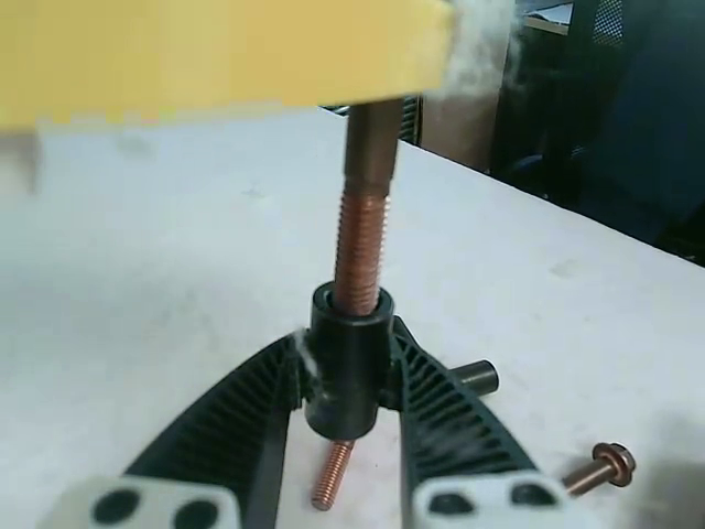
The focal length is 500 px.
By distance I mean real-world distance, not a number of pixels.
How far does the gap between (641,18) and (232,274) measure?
1.398 feet

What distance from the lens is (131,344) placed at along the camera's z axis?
261mm

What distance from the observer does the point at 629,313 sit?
34.1 centimetres

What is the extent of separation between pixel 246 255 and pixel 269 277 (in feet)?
0.089

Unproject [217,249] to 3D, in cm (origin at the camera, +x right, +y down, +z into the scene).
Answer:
(-9.6, -1.0, 33.0)

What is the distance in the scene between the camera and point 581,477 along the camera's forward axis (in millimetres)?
225

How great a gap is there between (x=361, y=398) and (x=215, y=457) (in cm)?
4.2

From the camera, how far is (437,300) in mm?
322

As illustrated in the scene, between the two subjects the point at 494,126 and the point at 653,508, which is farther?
the point at 494,126

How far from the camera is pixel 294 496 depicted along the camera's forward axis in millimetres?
210

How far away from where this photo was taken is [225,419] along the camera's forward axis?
96 mm

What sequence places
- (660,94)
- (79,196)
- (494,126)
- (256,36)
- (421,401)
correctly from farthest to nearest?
(494,126) > (660,94) > (79,196) > (421,401) > (256,36)

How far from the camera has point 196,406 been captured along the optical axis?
9.9 centimetres

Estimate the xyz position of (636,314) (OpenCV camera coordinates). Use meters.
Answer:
(0.188, 0.034, 0.342)

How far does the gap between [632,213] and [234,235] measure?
0.366 m

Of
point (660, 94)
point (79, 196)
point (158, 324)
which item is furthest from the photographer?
point (660, 94)

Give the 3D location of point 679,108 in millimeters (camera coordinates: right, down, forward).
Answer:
(268, -132, 421)

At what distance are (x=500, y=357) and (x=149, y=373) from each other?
19.1 cm

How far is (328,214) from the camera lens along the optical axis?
1.258 feet

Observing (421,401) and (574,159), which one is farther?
(574,159)

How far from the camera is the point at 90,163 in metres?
0.397

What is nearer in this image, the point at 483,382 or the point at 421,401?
the point at 421,401

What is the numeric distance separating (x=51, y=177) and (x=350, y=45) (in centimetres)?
39.0
